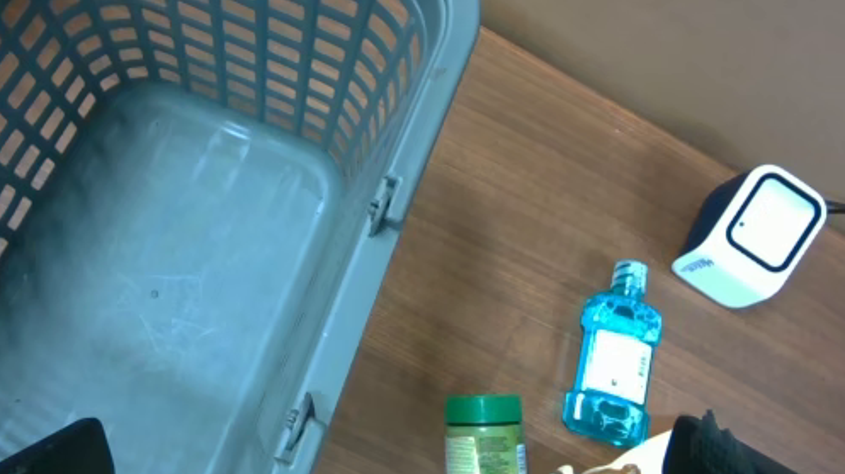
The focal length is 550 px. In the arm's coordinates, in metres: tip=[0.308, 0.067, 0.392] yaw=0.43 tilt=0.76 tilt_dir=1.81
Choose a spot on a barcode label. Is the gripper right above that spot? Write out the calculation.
Barcode label: pixel (522, 471)
Spot straight below the gripper: (330, 428)
Gap right in the picture ≈ 0.172 m
Gap up in the picture ≈ -0.038 m
Picture right, in the arm's axes = (cos(yaw), sin(yaw)) = (cos(0.43), sin(0.43)) = (0.909, 0.417)
Picture up, in the arm's axes = (-sin(yaw), cos(yaw)) = (-0.417, 0.909)
Move = gap right × picture right + gap up × picture up = 0.172 × (0.909, 0.417) + (-0.038) × (-0.417, 0.909) = (0.172, 0.037) m
Goal = tip + move = (0.308, 0.067) + (0.172, 0.037) = (0.480, 0.104) m
Length of the move = √(0.172² + 0.037²) = 0.176 m
Lined up (within 0.02 m)? 0.176 ≥ 0.02, so no
